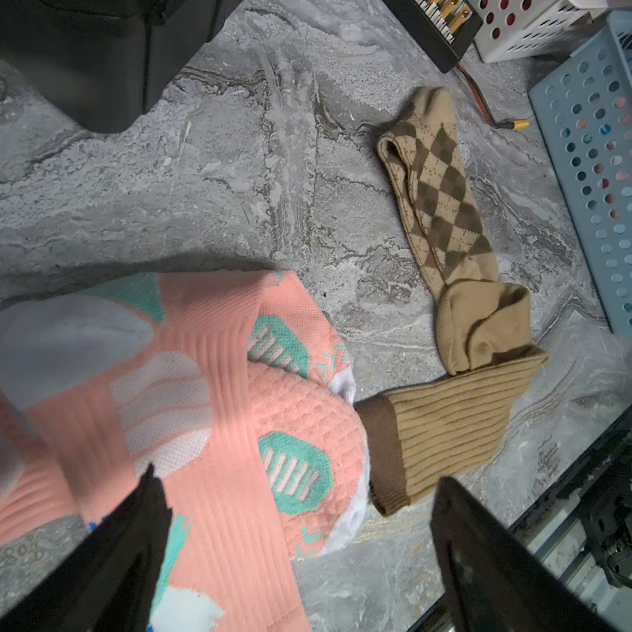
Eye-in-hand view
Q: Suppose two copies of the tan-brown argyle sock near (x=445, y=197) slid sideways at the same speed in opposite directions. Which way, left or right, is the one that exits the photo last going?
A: Left.
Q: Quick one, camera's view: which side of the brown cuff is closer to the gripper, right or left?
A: Left.
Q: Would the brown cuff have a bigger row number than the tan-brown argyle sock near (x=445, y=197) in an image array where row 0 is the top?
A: Yes.
